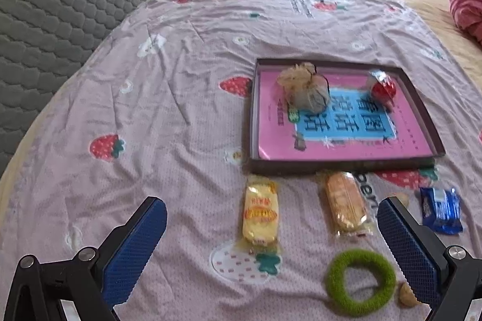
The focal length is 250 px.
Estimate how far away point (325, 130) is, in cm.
39.3
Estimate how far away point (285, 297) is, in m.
0.222
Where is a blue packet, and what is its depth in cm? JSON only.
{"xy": [440, 209], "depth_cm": 27.0}
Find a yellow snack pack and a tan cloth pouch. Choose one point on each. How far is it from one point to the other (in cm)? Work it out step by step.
Yellow snack pack: pixel (260, 209), depth ≈ 27.6 cm
Tan cloth pouch: pixel (307, 90), depth ≈ 41.3 cm
Offset in the image plane ≈ 16.9 cm
Depth offset = 41.3 − 27.6 = 13.7 cm
Distance = √(offset in the image plane² + depth offset²) = √(16.9² + 13.7²) = 21.8 cm
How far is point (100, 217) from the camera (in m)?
0.259
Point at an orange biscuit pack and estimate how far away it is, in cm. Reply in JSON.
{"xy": [345, 203], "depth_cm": 28.6}
